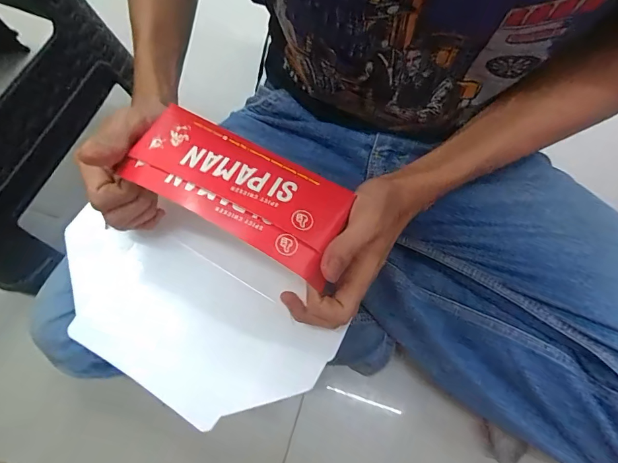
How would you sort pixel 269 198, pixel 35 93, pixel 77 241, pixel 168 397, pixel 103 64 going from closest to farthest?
pixel 269 198, pixel 168 397, pixel 77 241, pixel 35 93, pixel 103 64

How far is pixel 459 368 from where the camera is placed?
361mm

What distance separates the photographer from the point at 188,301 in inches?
14.20

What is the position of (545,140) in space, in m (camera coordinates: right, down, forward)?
(0.206, -0.079, 0.329)

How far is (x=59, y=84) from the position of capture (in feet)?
1.41

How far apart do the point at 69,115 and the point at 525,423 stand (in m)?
0.58

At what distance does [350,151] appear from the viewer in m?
0.40

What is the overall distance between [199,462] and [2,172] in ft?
1.37

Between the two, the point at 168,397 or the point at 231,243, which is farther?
the point at 231,243

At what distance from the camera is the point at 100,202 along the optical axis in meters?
0.30

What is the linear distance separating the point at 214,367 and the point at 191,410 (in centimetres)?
3.9

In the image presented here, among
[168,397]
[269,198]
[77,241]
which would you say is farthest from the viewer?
[77,241]

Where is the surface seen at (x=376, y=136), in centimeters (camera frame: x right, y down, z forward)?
(6.9, -9.8, 38.9)

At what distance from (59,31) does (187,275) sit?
0.31 m

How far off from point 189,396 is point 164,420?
22.9 cm

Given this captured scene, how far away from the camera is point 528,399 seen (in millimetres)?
321

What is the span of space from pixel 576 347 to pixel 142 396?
19.92 inches

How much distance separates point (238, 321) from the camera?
1.171ft

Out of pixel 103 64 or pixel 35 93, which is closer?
pixel 35 93

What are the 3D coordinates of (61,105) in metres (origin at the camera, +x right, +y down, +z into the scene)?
(-0.287, -0.146, 0.437)

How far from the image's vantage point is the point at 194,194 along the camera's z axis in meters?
0.28

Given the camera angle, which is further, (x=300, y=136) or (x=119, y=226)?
(x=300, y=136)

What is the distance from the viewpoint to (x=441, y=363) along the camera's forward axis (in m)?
0.37
